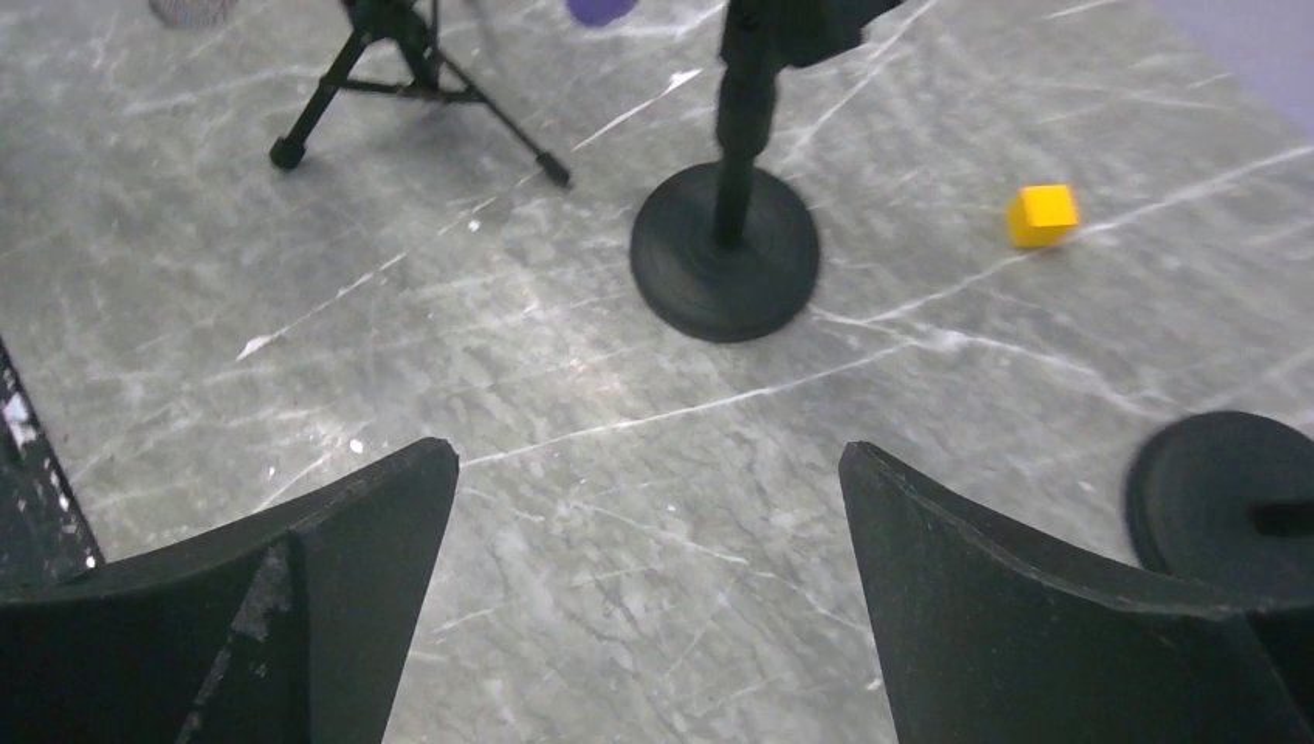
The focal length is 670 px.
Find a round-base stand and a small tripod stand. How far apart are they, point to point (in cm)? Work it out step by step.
Round-base stand: at (727, 295), depth ~ 36.8 cm
Small tripod stand: at (417, 39), depth ~ 35.6 cm
Difference across the image ~ 21.4 cm
Depth difference = 36.8 - 35.6 = 1.2 cm
Total distance = sqrt(difference across the image**2 + depth difference**2) = sqrt(21.4**2 + 1.2**2) = 21.4 cm
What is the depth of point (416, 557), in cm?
12.8
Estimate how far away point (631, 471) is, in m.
0.355
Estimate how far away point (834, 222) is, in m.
0.399
